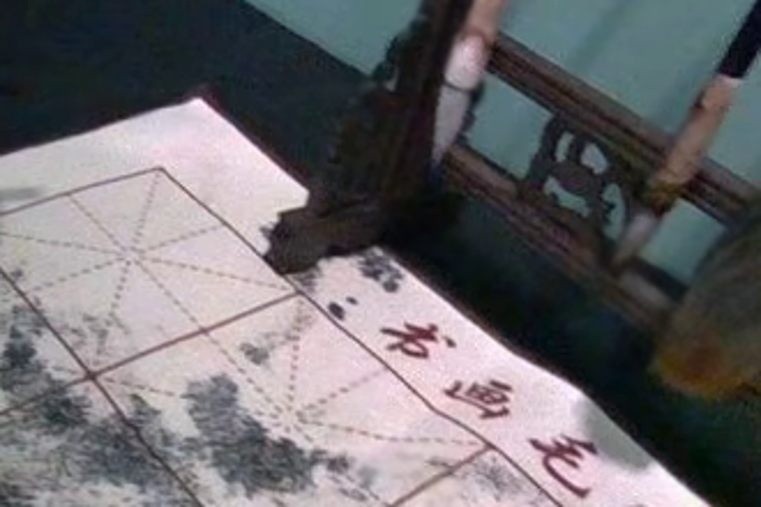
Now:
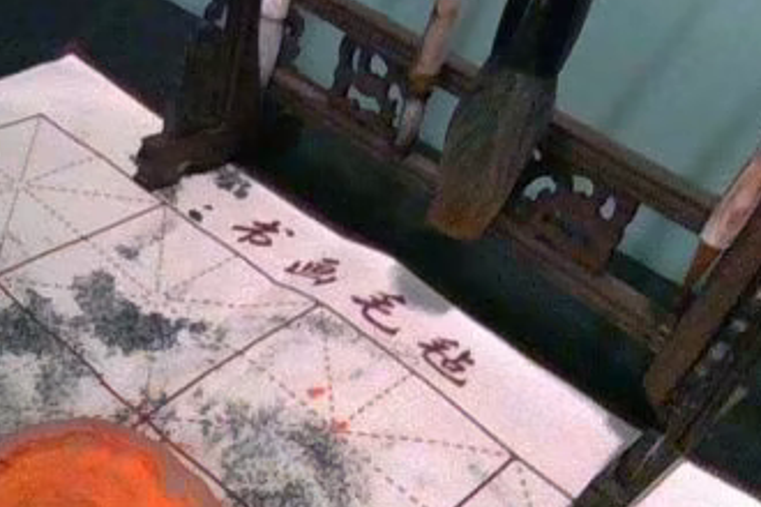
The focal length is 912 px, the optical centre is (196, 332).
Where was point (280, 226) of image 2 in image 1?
[438, 334]
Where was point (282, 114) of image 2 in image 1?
[444, 192]
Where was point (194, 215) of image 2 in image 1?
[335, 310]
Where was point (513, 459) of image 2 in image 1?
out of view
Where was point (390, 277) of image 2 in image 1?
[576, 415]
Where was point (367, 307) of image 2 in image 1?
[549, 455]
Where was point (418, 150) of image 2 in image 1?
[640, 272]
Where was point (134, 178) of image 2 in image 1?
[265, 257]
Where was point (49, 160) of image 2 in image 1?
[167, 226]
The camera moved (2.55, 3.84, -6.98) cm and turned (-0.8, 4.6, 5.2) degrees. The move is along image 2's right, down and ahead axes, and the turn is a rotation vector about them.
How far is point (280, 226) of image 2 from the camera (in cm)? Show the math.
Match in image 1: (438, 334)
Lens distortion: small
Corrected for the turn = (438, 334) rotated by (0.8, -4.6, -5.2) degrees = (360, 303)
Parallax in x = 360 - 280 = 80 px
Pixels from centre = 360 - 196 = 164 px
Depth = (focal length · move right - pixels from centre · move ahead) / parallax = (912 · 2.55 - 164 · (-6.98)) / 80 = (2325.6 - (-1144.72)) / 80 = 3470.32 / 80 = 43.4 cm
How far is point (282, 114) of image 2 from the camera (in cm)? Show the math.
Match in image 1: (444, 192)
Lens distortion: small
Corrected for the turn = (444, 192) rotated by (0.8, -4.6, -5.2) degrees = (354, 163)
Parallax in x = 354 - 282 = 72 px
Pixels from centre = 354 - 196 = 158 px
Depth = (focal length · move right - pixels from centre · move ahead) / parallax = (912 · 2.55 - 158 · (-6.98)) / 72 = (2325.6 - (-1102.84)) / 72 = 3428.44 / 72 = 47.6 cm
